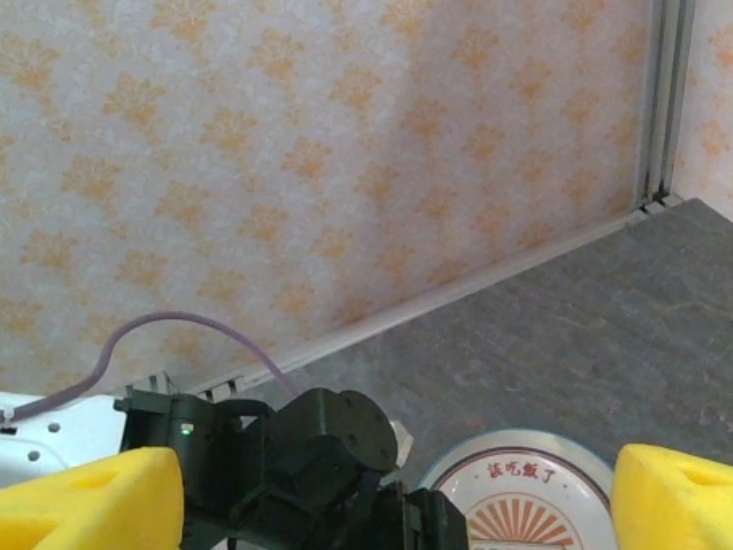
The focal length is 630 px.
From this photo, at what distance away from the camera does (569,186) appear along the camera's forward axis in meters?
0.856

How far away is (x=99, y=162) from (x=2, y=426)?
33.4 cm

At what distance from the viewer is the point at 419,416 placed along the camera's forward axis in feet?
2.242

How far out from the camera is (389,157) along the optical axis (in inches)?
28.75

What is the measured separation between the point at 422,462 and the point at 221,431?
286mm

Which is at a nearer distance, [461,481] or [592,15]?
[461,481]

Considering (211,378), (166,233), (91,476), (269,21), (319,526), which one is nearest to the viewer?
(91,476)

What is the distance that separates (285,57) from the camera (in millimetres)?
617

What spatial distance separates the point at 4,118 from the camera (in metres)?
0.568

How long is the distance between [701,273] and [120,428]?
663 mm

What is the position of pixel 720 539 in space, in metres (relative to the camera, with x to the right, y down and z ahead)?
(0.037, 0.027, 0.064)

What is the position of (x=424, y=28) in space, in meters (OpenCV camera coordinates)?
(0.061, -0.260, 0.647)

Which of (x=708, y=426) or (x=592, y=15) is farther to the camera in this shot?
(x=592, y=15)

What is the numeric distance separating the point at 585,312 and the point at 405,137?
295 mm

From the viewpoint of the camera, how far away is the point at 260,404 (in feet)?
1.479

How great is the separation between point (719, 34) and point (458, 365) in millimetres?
487

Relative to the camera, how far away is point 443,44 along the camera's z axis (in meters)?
0.665

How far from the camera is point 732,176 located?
0.761 meters

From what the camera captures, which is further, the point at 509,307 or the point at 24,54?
the point at 509,307

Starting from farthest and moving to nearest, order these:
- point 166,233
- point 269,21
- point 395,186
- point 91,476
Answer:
point 395,186 → point 166,233 → point 269,21 → point 91,476

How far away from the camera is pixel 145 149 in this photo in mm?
629

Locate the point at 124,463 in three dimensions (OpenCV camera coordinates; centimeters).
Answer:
(-3.2, 2.5, 8.6)

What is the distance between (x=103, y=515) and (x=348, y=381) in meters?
0.670
